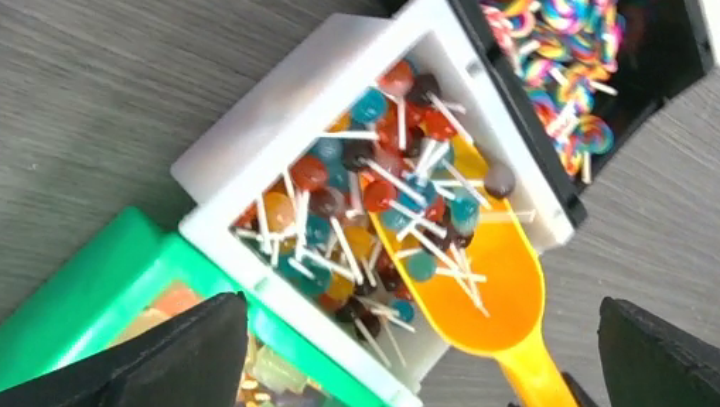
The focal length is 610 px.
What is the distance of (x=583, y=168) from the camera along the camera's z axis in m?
0.329

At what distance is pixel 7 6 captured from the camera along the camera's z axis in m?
0.226

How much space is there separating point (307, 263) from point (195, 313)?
0.138 metres

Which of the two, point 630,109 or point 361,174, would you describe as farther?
point 630,109

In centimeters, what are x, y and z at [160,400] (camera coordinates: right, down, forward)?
(-3.3, 3.3, 10.5)

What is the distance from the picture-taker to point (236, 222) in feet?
0.766

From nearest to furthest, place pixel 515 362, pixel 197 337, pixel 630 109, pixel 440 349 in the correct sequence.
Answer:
pixel 197 337 < pixel 515 362 < pixel 440 349 < pixel 630 109

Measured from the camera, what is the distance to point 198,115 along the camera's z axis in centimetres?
26.7

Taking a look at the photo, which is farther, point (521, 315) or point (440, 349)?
point (440, 349)

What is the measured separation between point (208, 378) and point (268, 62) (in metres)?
0.177

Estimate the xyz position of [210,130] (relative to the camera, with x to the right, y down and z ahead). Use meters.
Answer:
(-0.061, -0.030, 0.264)

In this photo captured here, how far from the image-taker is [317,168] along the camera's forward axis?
0.246 metres

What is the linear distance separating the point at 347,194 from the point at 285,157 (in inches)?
2.48

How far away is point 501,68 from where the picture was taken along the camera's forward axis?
0.769ft

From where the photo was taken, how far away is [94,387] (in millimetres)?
89

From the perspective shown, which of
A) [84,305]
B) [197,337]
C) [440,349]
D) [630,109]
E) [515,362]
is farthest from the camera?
[630,109]

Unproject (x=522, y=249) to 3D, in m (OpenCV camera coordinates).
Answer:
(0.076, 0.021, 0.279)

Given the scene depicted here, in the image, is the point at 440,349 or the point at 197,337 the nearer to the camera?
the point at 197,337

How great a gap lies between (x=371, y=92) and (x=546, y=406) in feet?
0.549

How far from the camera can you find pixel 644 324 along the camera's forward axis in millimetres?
114

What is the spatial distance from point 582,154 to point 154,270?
0.771ft

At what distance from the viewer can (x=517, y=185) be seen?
26.9 centimetres

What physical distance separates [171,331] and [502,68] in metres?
0.167
